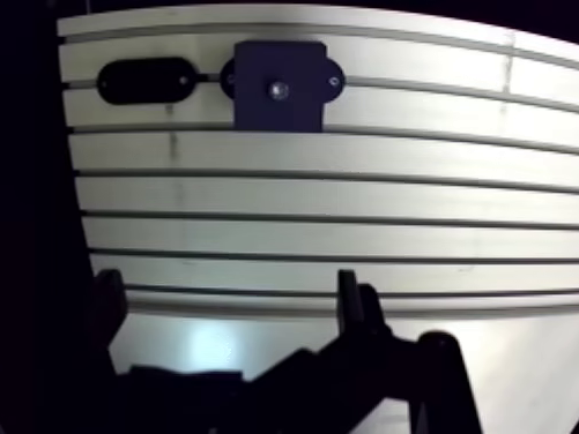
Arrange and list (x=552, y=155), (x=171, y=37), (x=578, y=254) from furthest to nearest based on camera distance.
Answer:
(x=578, y=254), (x=552, y=155), (x=171, y=37)

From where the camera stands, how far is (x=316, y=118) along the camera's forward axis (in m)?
0.362

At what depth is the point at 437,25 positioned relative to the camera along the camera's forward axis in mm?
386

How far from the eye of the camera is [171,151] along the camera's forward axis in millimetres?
448

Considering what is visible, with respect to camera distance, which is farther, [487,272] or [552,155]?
[487,272]

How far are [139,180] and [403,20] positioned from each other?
31.9 centimetres

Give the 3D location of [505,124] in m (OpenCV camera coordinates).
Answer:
(0.230, -0.101, 0.426)

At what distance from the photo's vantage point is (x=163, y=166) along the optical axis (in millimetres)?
455

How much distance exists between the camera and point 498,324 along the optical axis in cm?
53.2

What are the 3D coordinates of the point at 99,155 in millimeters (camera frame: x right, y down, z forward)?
(-207, -68, 450)

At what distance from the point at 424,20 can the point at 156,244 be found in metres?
0.377

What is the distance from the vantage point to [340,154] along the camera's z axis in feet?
1.467

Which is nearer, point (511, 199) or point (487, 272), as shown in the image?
point (511, 199)

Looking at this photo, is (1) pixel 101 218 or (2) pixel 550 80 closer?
(2) pixel 550 80

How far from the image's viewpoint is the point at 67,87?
0.421m

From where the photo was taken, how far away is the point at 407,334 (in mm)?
539

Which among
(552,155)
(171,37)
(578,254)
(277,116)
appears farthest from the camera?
(578,254)

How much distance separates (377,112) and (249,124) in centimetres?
13.9

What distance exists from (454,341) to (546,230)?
45.7 cm

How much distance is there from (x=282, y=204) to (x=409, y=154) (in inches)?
5.68

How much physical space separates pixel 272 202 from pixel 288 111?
0.134 meters

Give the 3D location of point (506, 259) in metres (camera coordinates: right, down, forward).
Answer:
(0.270, 0.052, 0.503)

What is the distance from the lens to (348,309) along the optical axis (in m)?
0.136
